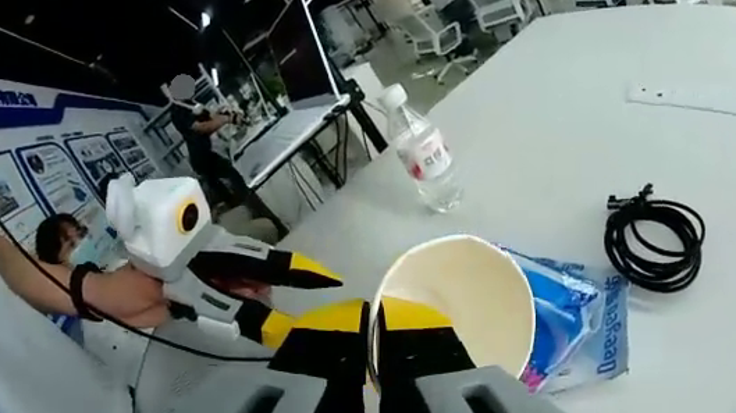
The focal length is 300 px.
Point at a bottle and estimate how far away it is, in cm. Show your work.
Position in the image: (423, 153)
Opposite edges: (401, 158), (440, 136)
Apparent size = √((440 - 401)² + (158 - 136)²) = 45 px
Real size ≈ 5.2 cm
Distance from the camera = focal length × real size / apparent size = 300 × 5.2 / 45 = 34.7 cm
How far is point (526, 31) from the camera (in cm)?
80.1
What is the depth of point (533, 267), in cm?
21.9
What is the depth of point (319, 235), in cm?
50.5
